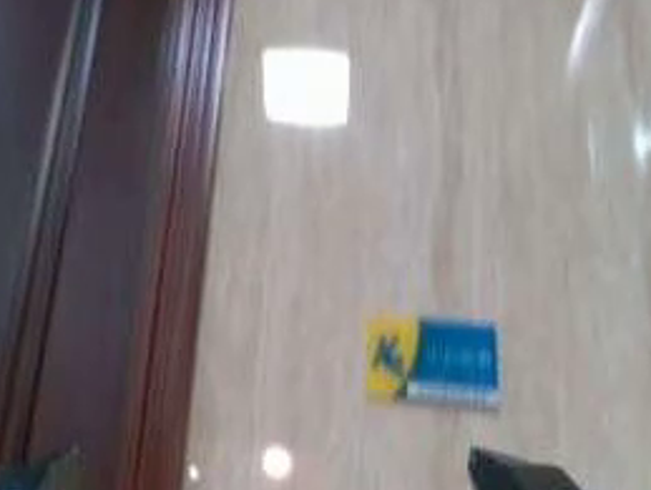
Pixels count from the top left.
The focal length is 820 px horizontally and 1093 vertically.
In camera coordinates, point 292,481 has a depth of 0.72 meters.
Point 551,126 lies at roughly 0.86 meters from the camera.
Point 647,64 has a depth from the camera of 0.89 meters.
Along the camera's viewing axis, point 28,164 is 0.94 meters out.
